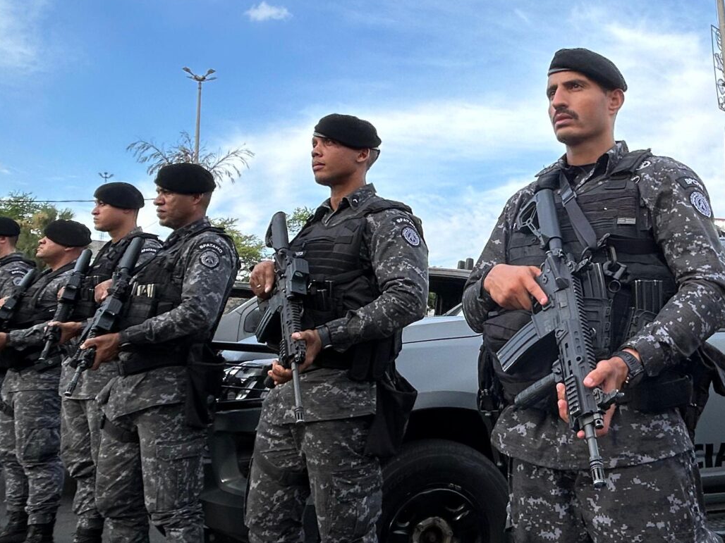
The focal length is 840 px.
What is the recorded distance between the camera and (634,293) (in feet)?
6.78

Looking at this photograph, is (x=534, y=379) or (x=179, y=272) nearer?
(x=534, y=379)

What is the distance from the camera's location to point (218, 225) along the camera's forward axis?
4166mm

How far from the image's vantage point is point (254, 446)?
3.23 m

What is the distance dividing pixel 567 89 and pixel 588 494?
42.2 inches

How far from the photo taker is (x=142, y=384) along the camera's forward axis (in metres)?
3.60

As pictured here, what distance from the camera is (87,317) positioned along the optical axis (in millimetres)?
4542

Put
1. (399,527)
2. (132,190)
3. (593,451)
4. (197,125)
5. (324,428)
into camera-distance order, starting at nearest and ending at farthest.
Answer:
(593,451)
(324,428)
(399,527)
(132,190)
(197,125)

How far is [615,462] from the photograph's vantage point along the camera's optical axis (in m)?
1.97

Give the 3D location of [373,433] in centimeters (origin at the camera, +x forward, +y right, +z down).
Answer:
(291, 6, 54)

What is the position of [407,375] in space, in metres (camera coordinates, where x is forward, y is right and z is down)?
(3.52, 0.21, 0.42)

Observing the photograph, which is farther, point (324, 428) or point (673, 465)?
point (324, 428)

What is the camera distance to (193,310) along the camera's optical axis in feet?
11.7

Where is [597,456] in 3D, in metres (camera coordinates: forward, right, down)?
(1.84, 0.53, 0.41)

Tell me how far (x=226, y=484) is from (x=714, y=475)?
2162 millimetres

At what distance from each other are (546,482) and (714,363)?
0.53 metres

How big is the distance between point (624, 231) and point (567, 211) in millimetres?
167

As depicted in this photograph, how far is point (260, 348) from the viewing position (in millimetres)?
4270

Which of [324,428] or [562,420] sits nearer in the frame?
[562,420]

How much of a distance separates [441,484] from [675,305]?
5.89ft

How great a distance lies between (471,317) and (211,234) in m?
1.87

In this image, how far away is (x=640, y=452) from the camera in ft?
6.46

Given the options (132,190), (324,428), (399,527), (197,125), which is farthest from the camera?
(197,125)
